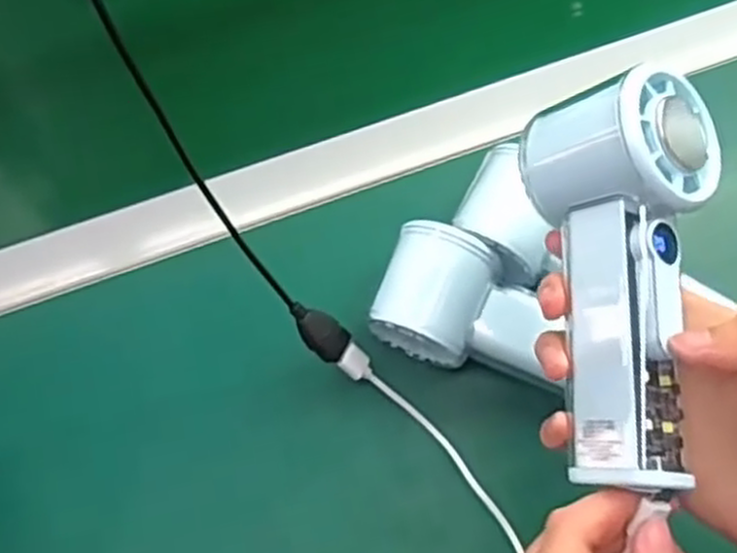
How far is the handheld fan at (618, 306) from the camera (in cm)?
29.6
